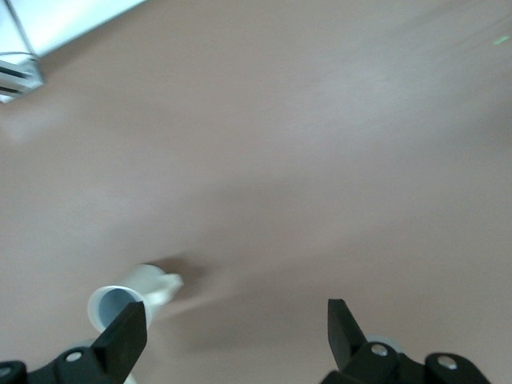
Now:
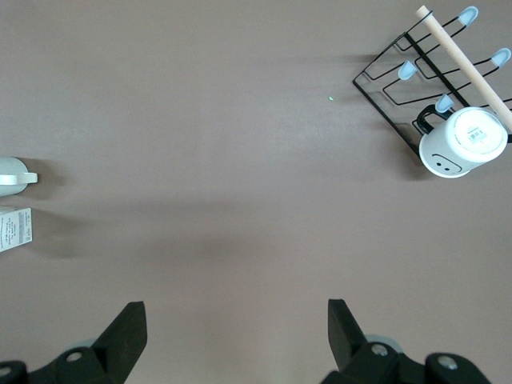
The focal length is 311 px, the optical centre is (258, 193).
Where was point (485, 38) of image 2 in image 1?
out of view
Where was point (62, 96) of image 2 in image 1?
[169, 177]
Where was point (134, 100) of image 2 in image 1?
[252, 147]
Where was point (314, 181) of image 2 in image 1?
[510, 153]
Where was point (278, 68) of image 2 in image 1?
[413, 34]
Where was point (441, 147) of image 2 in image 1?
out of view
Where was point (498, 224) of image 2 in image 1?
out of view
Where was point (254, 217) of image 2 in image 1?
[446, 226]
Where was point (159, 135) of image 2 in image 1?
[296, 176]
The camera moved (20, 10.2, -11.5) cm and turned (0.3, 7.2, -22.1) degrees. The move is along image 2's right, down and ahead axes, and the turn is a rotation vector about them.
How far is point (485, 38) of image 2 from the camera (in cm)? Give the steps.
In image 1: out of view, so can't triangulate
Estimated depth ≈ 57.8 cm
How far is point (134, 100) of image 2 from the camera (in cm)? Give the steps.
In image 1: (252, 147)
Lens distortion: small
Corrected for the turn = (252, 147) rotated by (-0.3, -7.2, 22.1) degrees = (231, 142)
Disparity in x = 231 − 134 = 97 px
Pixels from centre = 231 − 258 = -27 px
Depth = (focal length × move right − pixels from centre × move ahead) / disparity = (311 × 20 − (-27) × (-11.5)) / 97 = (6220 − 310.5) / 97 = 5909.5 / 97 = 60.9 cm
